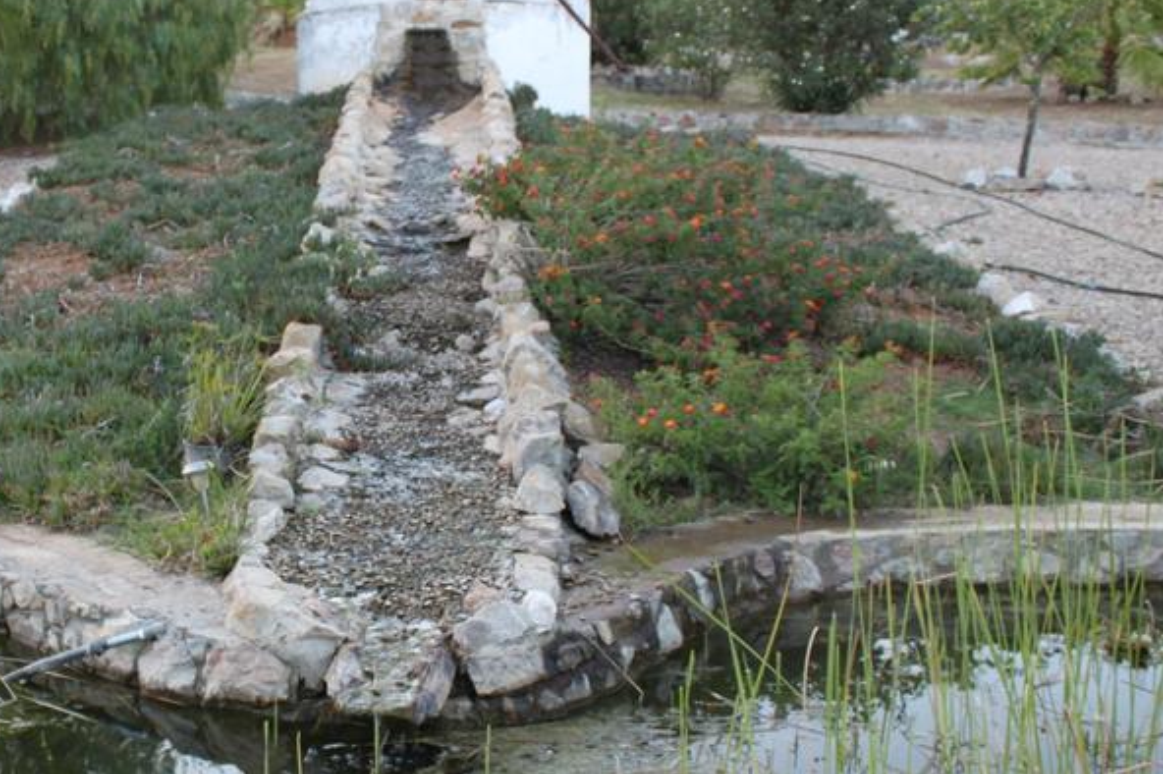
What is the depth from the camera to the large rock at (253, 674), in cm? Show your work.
Edge pixels: (201, 675), (293, 675)
Actual span parallel to the image plane ~ 31.0 cm
Apparent span = 293 - 201 = 92 px
Focal length ~ 1750 px
Distance = focal length * actual span / apparent span = 1750 * 31.0 / 92 = 589.7 cm
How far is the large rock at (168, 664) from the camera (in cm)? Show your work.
Edge pixels: (136, 664), (204, 664)
Actual span parallel to the image plane ~ 23.7 cm
Apparent span = 204 - 136 = 68 px
Distance = focal length * actual span / apparent span = 1750 * 23.7 / 68 = 609.9 cm
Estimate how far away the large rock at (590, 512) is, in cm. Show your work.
Edge pixels: (589, 481), (590, 537)
Actual span parallel to the image plane ~ 22.7 cm
Apparent span = sqrt((590 - 589)**2 + (537 - 481)**2) = 56 px
Distance = focal length * actual span / apparent span = 1750 * 22.7 / 56 = 709.4 cm
